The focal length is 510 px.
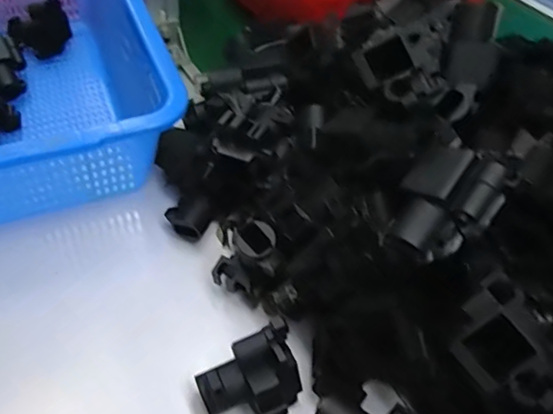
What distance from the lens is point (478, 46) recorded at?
444 millimetres

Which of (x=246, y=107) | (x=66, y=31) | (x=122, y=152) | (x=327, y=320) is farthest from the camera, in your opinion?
(x=66, y=31)

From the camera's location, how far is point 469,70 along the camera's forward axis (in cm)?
44.4

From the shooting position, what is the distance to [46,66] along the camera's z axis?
1.927ft

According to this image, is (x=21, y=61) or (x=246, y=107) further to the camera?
(x=21, y=61)

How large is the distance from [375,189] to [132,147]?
0.640ft

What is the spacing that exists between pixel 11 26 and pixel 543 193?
581mm

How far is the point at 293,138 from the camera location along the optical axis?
42.9cm

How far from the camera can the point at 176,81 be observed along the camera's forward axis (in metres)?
0.402

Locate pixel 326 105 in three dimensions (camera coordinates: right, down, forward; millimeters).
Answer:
(40, -85, 436)

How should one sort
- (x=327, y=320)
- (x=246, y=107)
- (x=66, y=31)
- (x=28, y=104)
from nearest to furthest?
(x=327, y=320)
(x=246, y=107)
(x=28, y=104)
(x=66, y=31)

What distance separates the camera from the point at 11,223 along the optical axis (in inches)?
17.24

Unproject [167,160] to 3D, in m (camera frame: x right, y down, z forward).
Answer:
(-0.104, -0.044, 0.472)

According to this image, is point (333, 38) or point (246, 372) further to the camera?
point (333, 38)

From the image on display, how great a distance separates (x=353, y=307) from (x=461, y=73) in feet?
0.766

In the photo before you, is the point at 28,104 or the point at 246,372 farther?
the point at 28,104

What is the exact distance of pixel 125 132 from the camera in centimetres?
37.1

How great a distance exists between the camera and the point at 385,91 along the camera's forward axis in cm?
35.4

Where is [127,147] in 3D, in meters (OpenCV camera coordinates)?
(-0.124, -0.049, 0.407)

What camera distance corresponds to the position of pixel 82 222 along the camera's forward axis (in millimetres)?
461

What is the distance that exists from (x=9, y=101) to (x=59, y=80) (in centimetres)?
7.1

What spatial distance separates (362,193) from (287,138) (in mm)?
80

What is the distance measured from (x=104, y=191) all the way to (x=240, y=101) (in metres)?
0.148
